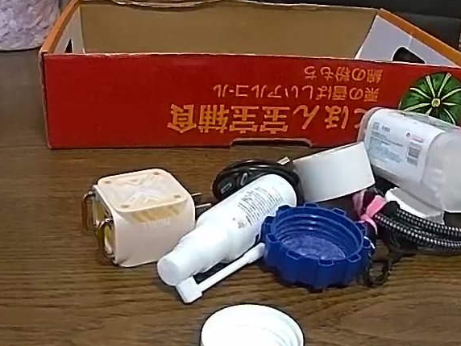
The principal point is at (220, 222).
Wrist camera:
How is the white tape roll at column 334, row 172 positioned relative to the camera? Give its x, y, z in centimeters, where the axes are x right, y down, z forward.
(7.0, -2.1, 33.8)

